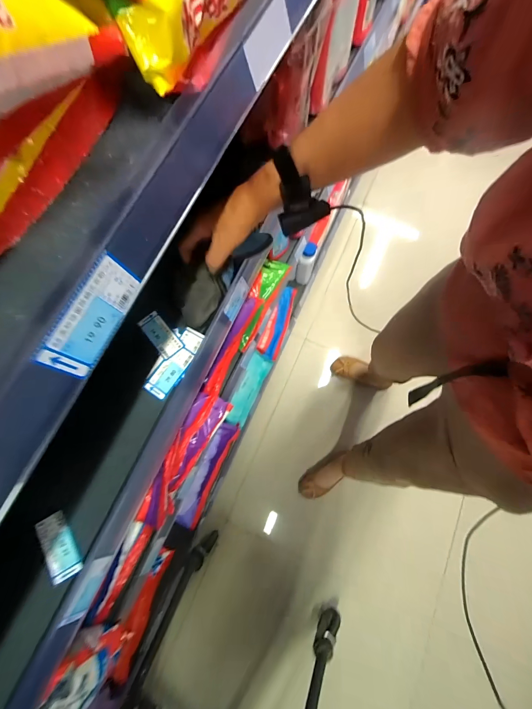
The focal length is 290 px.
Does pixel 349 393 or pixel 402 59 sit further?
pixel 349 393

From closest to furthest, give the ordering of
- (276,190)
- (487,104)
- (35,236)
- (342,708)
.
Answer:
(35,236), (487,104), (276,190), (342,708)

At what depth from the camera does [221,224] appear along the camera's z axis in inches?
15.36

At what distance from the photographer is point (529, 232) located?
0.622ft

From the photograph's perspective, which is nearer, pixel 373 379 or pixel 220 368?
pixel 220 368

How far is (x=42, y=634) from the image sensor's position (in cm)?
36.9

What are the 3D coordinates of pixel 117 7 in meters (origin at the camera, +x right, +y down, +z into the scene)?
(-0.091, -0.212, 0.178)

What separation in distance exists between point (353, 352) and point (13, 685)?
1.217m

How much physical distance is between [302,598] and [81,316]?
1.313 metres

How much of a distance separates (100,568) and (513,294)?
1.855 ft

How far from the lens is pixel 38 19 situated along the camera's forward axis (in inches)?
5.17

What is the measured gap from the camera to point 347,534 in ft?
4.017

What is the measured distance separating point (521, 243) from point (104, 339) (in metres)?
0.300

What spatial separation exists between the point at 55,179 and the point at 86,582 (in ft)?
1.544

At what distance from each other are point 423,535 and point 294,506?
54.4 centimetres

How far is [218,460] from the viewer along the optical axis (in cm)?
96.8

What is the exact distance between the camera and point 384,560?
3.880 feet

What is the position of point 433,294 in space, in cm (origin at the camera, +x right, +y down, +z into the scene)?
(33.0, -11.9, 57.5)

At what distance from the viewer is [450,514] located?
1.200 meters

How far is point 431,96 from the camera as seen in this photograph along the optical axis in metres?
0.251

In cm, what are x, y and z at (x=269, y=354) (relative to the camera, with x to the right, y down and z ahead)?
(1.4, -0.1, 107.4)

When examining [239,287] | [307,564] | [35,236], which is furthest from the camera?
[307,564]

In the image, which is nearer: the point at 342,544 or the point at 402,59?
the point at 402,59
